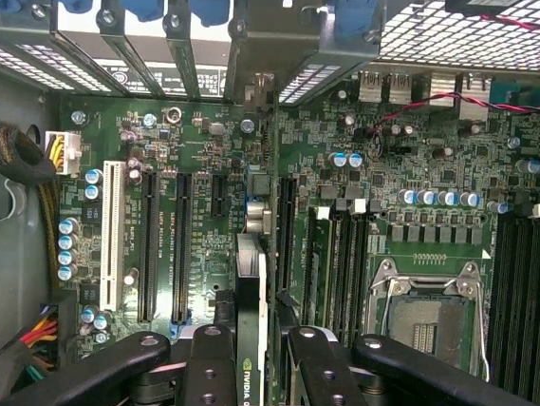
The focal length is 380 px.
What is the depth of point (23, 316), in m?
0.20
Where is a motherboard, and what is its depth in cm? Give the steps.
Position in the image: (379, 228)
Edge pixels: (61, 208), (497, 231)
Size in pixels = sqrt((497 - 61)^2 + (231 - 208)^2) = 437 px
Real size ≈ 27.3 cm
Depth = focal length * real size / size in pixels = 380 * 27.3 / 437 = 23.7 cm
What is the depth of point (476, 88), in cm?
20.2
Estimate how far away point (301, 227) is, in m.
0.23
